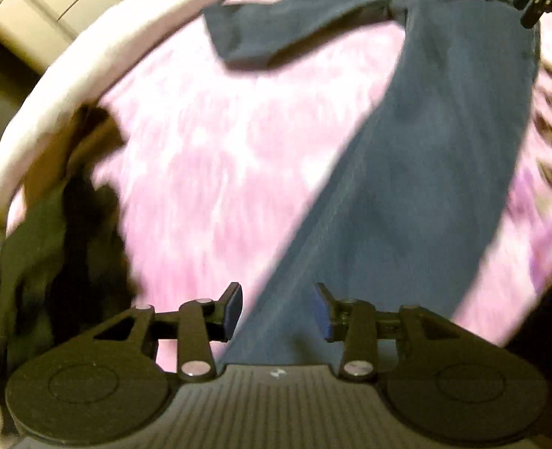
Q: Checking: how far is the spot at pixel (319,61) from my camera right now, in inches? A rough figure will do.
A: 13 in.
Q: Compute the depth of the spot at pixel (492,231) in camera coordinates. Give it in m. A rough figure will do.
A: 0.20 m.
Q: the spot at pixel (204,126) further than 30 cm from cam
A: Yes.
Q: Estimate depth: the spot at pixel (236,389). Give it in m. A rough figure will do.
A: 0.06 m.
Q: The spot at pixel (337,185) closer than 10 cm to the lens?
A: No.
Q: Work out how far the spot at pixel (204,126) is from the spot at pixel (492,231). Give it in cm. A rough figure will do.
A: 38 cm.
